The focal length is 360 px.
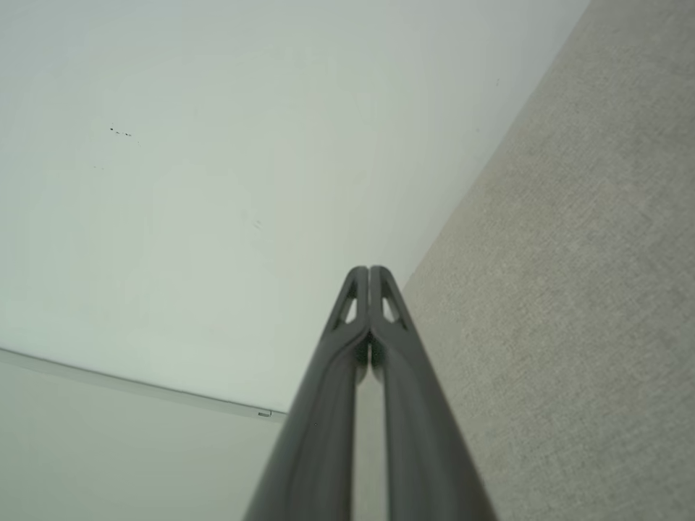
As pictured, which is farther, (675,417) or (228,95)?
(228,95)

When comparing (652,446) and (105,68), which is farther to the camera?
(105,68)

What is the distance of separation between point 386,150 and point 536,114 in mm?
293

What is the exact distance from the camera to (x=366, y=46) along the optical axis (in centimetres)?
49.0

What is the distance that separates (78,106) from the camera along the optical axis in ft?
1.80

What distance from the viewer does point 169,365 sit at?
906 millimetres

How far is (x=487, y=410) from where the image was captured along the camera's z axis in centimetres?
23.8

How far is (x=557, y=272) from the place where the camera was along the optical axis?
21.5 centimetres

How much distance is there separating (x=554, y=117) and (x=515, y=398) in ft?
0.71

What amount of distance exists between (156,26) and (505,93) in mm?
501

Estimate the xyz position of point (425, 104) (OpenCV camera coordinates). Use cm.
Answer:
(11.7, -23.5, 52.6)

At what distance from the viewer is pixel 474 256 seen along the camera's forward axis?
12.83 inches

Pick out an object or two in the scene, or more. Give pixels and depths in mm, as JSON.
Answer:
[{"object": "pale wall", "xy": [121, 181], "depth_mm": 636}]

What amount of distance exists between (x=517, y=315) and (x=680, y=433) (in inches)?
4.51

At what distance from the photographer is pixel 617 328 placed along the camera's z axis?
6.54 inches

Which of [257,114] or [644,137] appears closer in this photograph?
[644,137]

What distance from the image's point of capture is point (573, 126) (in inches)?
9.70

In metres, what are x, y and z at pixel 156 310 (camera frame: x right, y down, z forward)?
(-0.430, 0.111, 0.817)
